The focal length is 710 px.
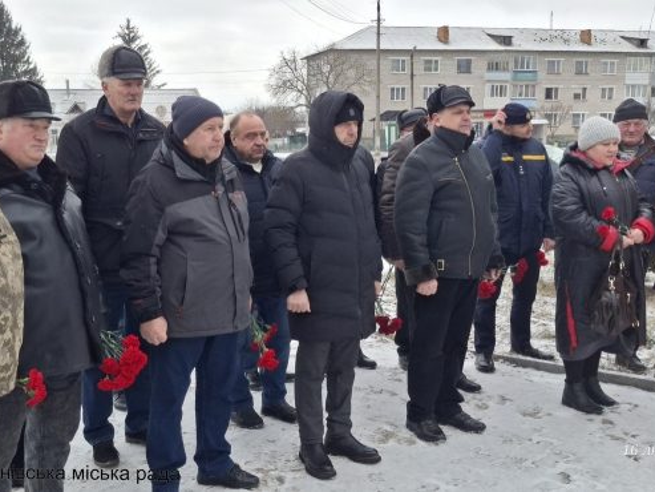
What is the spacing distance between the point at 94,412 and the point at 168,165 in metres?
1.46

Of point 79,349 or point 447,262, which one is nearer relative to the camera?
point 79,349

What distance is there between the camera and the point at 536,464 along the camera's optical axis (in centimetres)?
394

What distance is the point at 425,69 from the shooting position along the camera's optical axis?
63.5m

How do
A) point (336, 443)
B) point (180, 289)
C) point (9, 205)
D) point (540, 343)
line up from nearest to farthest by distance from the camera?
1. point (9, 205)
2. point (180, 289)
3. point (336, 443)
4. point (540, 343)

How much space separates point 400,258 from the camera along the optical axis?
4.47 metres

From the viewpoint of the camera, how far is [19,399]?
2666 millimetres

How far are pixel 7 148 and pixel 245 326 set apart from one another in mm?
1353

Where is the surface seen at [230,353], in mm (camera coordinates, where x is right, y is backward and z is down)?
(-472, -3444, 520)

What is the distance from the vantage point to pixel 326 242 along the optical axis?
3692mm

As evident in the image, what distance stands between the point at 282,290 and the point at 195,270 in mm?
631

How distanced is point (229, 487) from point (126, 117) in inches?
80.2

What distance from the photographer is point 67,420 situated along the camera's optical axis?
9.45 feet

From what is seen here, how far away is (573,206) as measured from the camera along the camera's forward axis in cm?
455

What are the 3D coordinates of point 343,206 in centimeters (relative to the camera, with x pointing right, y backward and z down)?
(8, -373, -20)

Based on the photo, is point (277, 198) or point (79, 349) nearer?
point (79, 349)

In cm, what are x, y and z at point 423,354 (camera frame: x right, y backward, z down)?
(56, -424, 64)

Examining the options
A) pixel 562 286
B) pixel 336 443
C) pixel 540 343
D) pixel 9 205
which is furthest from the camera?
pixel 540 343

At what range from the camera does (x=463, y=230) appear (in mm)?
4121

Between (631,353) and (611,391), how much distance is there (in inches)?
12.2

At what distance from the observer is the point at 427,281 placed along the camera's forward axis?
4020 millimetres

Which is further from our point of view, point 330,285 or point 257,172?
point 257,172

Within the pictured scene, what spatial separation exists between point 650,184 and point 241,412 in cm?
371
